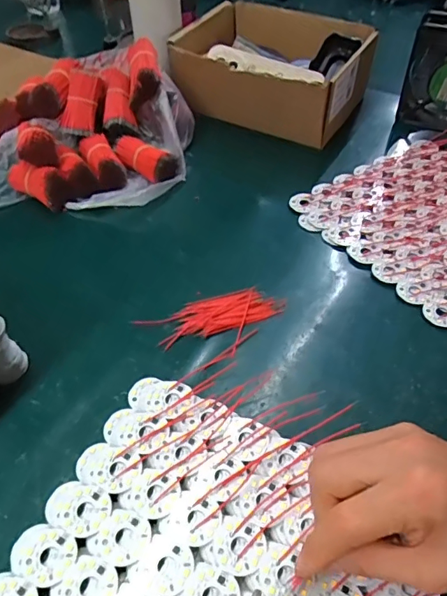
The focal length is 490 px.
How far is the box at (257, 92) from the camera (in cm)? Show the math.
Edge pixels: (166, 44), (365, 91)
Actual size ≈ 26.7 cm
Size in the image = √((365 − 166)² + (91 − 44)²) = 204 px
Distance = focal length × actual size / size in the image = 490 × 26.7 / 204 = 64.1 cm
